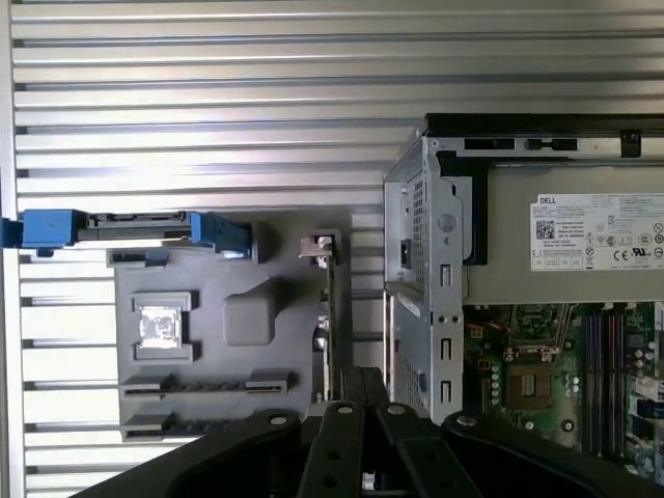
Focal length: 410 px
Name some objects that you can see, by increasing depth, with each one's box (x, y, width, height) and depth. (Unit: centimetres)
1. silver CPU chip: [139, 307, 44, 42], 36.1 cm
2. green motherboard: [464, 303, 200, 180], 36.9 cm

